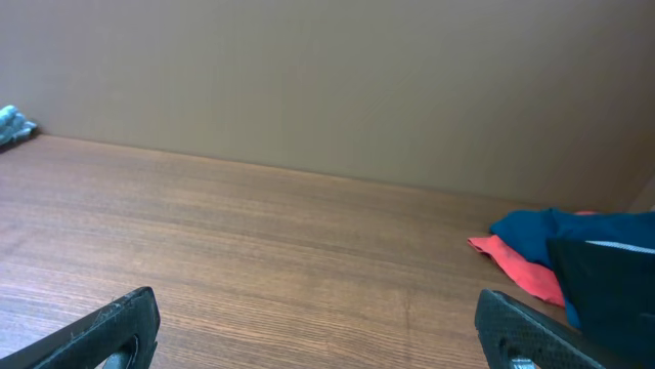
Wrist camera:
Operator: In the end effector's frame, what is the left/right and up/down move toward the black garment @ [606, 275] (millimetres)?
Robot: 307 mm to the right, 169 mm down
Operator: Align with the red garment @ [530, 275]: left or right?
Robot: right
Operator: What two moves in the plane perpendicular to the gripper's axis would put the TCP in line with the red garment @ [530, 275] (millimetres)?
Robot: 258 mm to the right, 205 mm down
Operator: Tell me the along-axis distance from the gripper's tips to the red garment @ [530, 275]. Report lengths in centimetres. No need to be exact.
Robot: ~26 cm
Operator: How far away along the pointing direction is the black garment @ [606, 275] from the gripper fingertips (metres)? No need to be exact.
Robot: ~0.22 m
